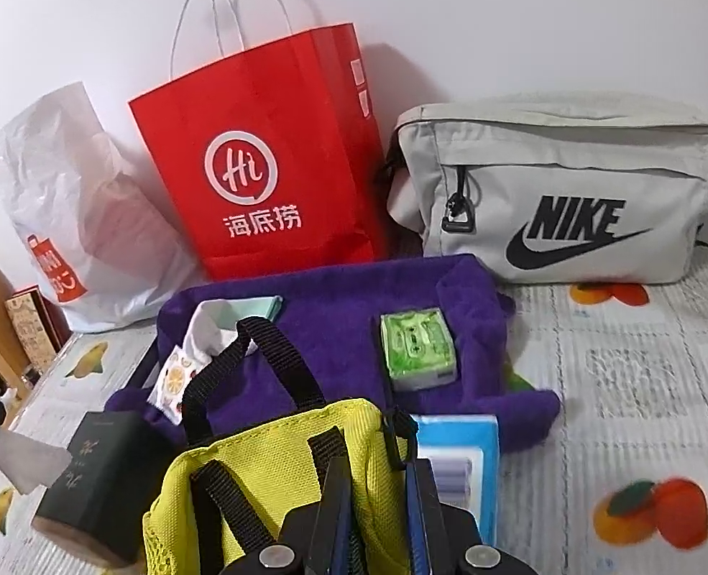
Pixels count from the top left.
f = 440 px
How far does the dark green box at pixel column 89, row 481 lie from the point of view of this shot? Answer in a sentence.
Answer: It's about 26.6 cm away.
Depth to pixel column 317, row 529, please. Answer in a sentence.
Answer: The depth is 7.6 cm.
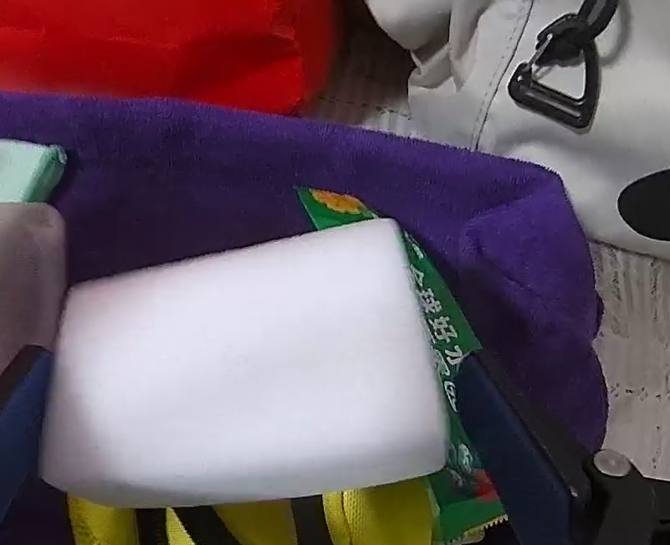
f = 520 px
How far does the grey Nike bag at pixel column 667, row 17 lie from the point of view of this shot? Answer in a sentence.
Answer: It's about 13.1 cm away.
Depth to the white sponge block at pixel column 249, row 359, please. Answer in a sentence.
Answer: The depth is 9.7 cm.
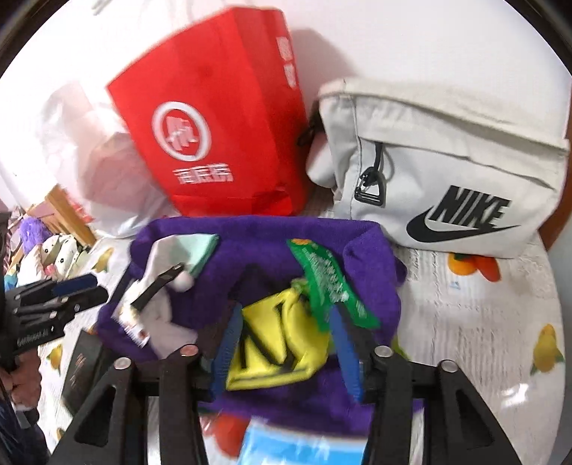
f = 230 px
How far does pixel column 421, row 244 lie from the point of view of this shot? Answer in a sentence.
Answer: It's about 22.7 cm away.
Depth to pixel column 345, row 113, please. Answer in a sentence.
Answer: The depth is 19.8 cm.
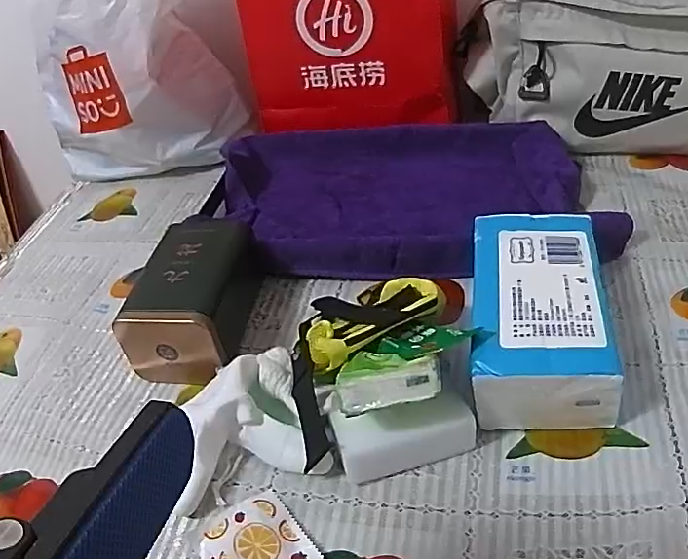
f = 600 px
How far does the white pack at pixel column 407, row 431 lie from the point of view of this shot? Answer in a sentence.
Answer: It's about 33.5 cm away.
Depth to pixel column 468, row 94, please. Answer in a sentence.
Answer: The depth is 67.8 cm.
